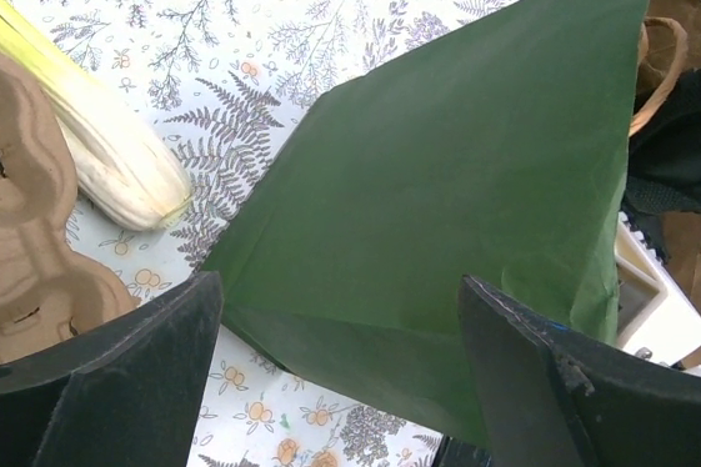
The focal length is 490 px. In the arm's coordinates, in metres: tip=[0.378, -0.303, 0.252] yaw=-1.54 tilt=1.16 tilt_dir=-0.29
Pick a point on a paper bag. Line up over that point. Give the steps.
Paper bag: pixel (471, 159)
Going straight down, the gripper lands at: (146, 299)
Error right in the picture ≈ 0.066 m
Error up in the picture ≈ 0.053 m
Picture right, in the arm's axes = (cos(yaw), sin(yaw)) = (cos(-1.54), sin(-1.54)) = (0.031, -1.000)
Picture up, in the arm's axes = (-sin(yaw), cos(yaw)) = (1.000, 0.031)
Move = error right · picture right + error up · picture up = 0.066 · (0.031, -1.000) + 0.053 · (1.000, 0.031) = (0.055, -0.064) m
New position = tip + move = (0.378, -0.303) + (0.055, -0.064) = (0.433, -0.367) m
Length of the move = √(0.055² + (-0.064)²) = 0.084 m
Lined up already (within 0.02 m)? 0.084 ≥ 0.02, so no
